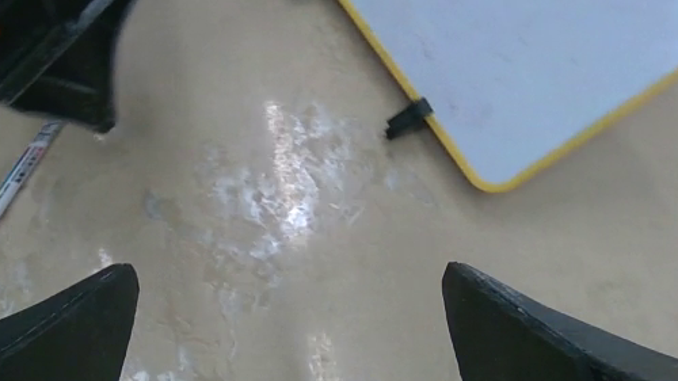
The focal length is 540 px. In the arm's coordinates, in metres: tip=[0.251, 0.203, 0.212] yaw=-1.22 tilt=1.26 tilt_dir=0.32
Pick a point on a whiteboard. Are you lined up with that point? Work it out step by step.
Whiteboard: at (532, 6)
Going straight down, the gripper lands at: (266, 357)
Error right in the picture ≈ 0.164 m
Error up in the picture ≈ 0.210 m
Picture right, in the arm's axes = (cos(yaw), sin(yaw)) = (cos(-1.22), sin(-1.22)) = (0.344, -0.939)
Picture up, in the arm's axes = (-sin(yaw), cos(yaw)) = (0.939, 0.344)
Move = error right · picture right + error up · picture up = 0.164 · (0.344, -0.939) + 0.210 · (0.939, 0.344) = (0.254, -0.082) m
New position = tip + move = (0.251, 0.203) + (0.254, -0.082) = (0.505, 0.121) m
Distance to move = √(0.254² + (-0.082)²) = 0.267 m
Lined up (within 0.02 m)? 0.267 ≥ 0.02, so no
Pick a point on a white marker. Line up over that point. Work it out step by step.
White marker: at (19, 172)
Going straight down, the gripper lands at: (266, 357)
Error right in the picture ≈ -0.170 m
Error up in the picture ≈ 0.119 m
Picture right, in the arm's axes = (cos(yaw), sin(yaw)) = (cos(-1.22), sin(-1.22)) = (0.344, -0.939)
Picture up, in the arm's axes = (-sin(yaw), cos(yaw)) = (0.939, 0.344)
Move = error right · picture right + error up · picture up = -0.170 · (0.344, -0.939) + 0.119 · (0.939, 0.344) = (0.053, 0.201) m
New position = tip + move = (0.251, 0.203) + (0.053, 0.201) = (0.304, 0.404) m
Distance to move = √(0.053² + 0.201²) = 0.208 m
Lined up before moving (within 0.02 m)? 0.208 ≥ 0.02, so no
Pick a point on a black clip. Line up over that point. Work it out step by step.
Black clip: at (408, 121)
Going straight down, the gripper lands at: (266, 357)
Error right in the picture ≈ 0.094 m
Error up in the picture ≈ 0.154 m
Picture right, in the arm's axes = (cos(yaw), sin(yaw)) = (cos(-1.22), sin(-1.22)) = (0.344, -0.939)
Picture up, in the arm's axes = (-sin(yaw), cos(yaw)) = (0.939, 0.344)
Move = error right · picture right + error up · picture up = 0.094 · (0.344, -0.939) + 0.154 · (0.939, 0.344) = (0.177, -0.035) m
New position = tip + move = (0.251, 0.203) + (0.177, -0.035) = (0.428, 0.168) m
Distance to move = √(0.177² + (-0.035)²) = 0.180 m
Lined up before moving (within 0.02 m)? 0.180 ≥ 0.02, so no
